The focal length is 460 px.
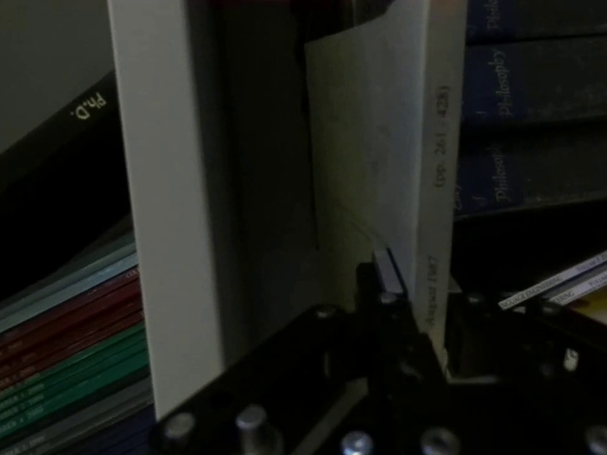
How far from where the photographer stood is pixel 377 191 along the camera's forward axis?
0.17 m

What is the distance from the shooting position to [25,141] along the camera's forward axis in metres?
0.22

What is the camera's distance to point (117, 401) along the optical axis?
277 millimetres

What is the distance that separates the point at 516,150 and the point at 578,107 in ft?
0.13

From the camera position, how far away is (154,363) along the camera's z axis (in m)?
0.16

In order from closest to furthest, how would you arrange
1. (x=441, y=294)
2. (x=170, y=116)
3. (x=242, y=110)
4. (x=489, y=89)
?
(x=441, y=294) < (x=170, y=116) < (x=489, y=89) < (x=242, y=110)

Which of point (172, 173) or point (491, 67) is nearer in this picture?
point (172, 173)

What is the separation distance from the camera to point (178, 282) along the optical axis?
0.16 meters

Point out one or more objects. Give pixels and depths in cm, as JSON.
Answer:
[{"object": "dark volumes", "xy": [590, 82], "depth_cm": 24.0}, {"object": "thin pale book", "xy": [368, 126], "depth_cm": 17.3}]

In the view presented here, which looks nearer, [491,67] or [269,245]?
[491,67]

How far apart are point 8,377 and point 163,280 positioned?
17.7cm

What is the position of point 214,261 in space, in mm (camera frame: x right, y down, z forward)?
(-30, 12, 159)

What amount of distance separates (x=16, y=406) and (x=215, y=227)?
195mm

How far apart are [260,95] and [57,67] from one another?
7.15 inches

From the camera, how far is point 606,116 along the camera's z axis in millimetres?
241

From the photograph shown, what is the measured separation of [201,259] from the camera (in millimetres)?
157

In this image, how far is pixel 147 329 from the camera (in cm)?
15.8

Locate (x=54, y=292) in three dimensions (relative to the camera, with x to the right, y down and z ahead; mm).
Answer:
(-140, 37, 269)
